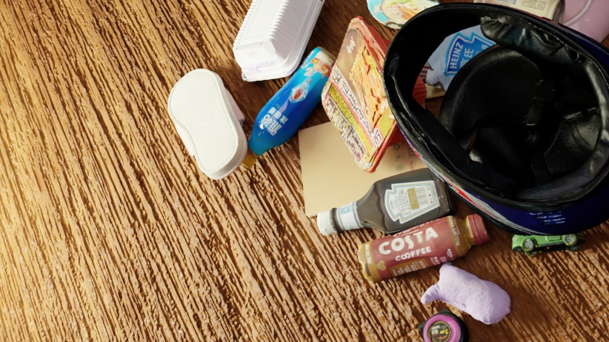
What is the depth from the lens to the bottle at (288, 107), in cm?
106.4
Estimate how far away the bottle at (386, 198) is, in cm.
96.0
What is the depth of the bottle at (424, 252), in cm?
91.4
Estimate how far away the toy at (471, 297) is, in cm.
87.3
